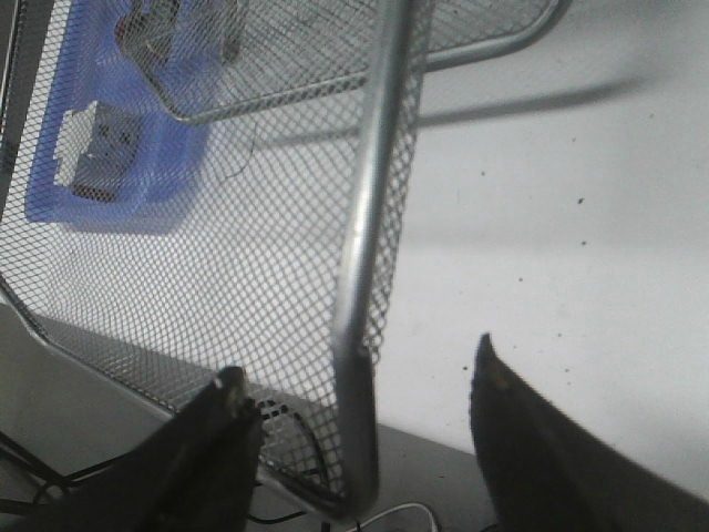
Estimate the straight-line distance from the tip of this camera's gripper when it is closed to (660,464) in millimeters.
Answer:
100

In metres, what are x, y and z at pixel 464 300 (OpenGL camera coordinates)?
(0.044, -0.018, -0.211)

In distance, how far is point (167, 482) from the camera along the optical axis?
0.237 feet

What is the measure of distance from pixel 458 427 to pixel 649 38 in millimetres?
151

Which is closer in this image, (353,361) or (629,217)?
(353,361)

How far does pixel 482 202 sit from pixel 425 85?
0.217 ft

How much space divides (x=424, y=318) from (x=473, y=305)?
2.2 centimetres

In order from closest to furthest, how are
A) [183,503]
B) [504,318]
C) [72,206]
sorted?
[183,503], [504,318], [72,206]

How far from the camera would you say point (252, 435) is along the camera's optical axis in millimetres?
114

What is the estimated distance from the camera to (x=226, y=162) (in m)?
0.344

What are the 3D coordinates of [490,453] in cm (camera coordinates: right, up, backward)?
(2.6, -3.7, -10.3)

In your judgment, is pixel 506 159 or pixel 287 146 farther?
pixel 287 146

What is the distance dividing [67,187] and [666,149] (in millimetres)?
401

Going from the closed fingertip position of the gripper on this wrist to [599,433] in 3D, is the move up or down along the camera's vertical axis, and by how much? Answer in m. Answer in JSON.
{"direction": "down", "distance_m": 0.024}

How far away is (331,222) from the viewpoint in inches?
10.62

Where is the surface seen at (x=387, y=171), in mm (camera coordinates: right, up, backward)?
(6, 13, -84)

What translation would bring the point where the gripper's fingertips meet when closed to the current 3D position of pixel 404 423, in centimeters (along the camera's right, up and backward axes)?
(1.8, -3.6, -10.1)

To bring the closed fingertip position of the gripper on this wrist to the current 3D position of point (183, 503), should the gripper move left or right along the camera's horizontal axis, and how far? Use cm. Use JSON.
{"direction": "left", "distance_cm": 2.6}

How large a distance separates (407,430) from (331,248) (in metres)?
0.093

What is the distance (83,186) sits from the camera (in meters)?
0.418

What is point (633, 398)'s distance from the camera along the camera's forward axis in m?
0.166

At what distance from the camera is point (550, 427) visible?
0.083 meters

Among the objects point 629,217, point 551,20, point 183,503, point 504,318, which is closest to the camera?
point 183,503

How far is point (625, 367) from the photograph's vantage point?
169 millimetres

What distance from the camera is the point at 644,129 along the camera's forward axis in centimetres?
18.0

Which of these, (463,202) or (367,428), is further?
(463,202)
